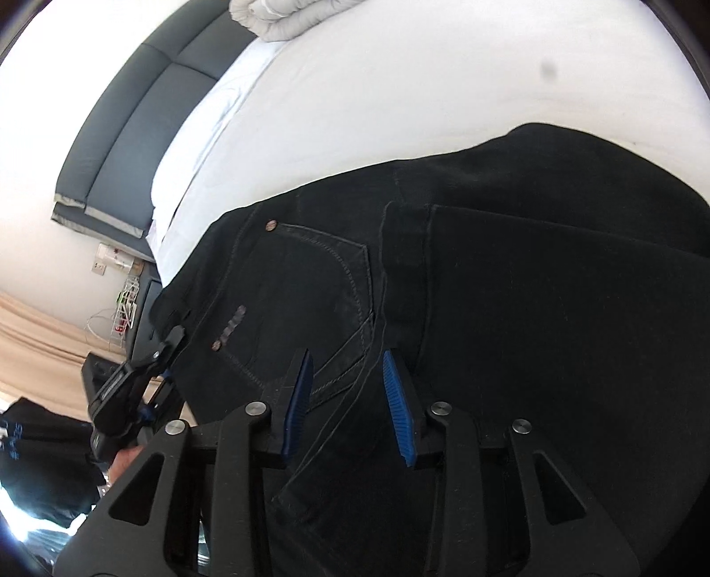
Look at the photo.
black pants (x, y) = (510,288)
